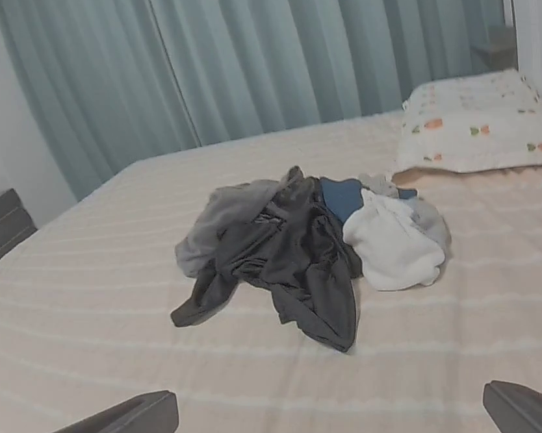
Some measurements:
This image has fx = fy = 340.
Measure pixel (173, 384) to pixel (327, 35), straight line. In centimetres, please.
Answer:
About 151 centimetres.
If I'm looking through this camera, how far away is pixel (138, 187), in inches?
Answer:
It's roughly 55 inches from the lens.
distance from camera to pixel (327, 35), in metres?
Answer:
1.43 metres.
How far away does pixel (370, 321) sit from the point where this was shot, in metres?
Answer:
0.42 metres or so.
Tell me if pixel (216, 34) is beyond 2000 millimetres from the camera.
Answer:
no
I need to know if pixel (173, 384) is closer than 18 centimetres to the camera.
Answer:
no
